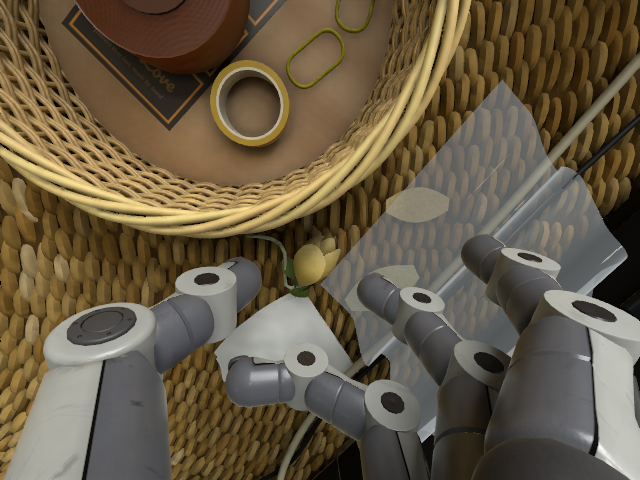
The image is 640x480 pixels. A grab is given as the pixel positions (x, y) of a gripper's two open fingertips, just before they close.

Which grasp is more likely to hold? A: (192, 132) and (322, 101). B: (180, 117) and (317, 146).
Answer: A

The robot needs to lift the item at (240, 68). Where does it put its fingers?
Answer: [[222, 153], [286, 57]]

